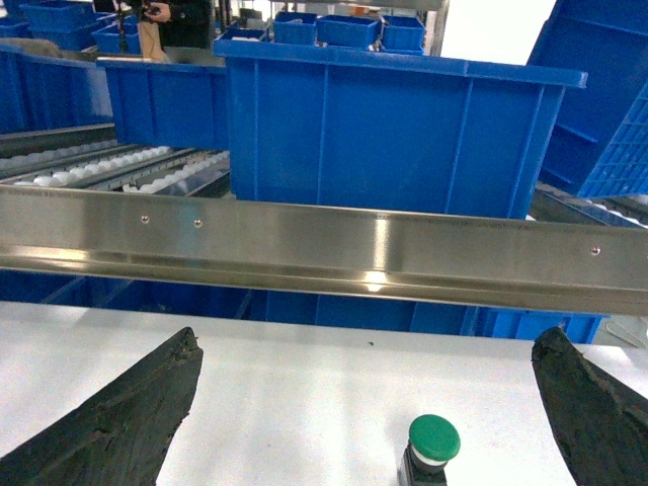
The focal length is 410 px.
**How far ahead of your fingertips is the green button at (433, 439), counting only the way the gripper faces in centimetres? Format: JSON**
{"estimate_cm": 11}

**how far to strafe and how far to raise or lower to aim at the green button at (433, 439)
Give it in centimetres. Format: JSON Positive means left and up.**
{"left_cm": -6, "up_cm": -19}

